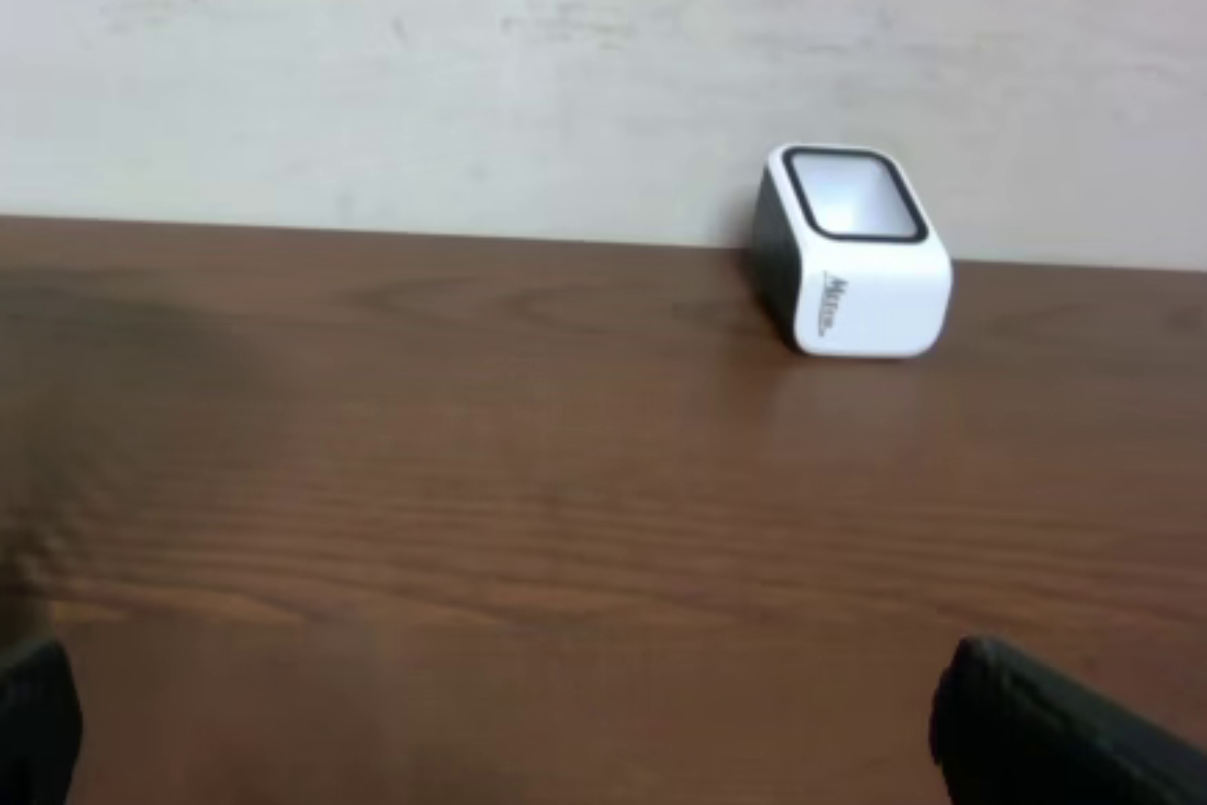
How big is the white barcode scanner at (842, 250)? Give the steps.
Physical size ≈ 11.4 cm
Endpoints: (750, 246), (946, 256)
Apparent size = sqrt((946 - 750)^2 + (256 - 246)^2) = 196 px
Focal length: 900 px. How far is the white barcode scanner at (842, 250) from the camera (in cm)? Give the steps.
Depth = focal length * physical size / apparent size = 900 * 11.4 / 196 = 52.3 cm
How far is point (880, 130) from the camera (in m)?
0.581
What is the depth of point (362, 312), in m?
0.497
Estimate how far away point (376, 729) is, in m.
0.275
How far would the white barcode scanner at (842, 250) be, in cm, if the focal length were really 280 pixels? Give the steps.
Depth = focal length * physical size / apparent size = 280 * 11.4 / 196 = 16.3 cm
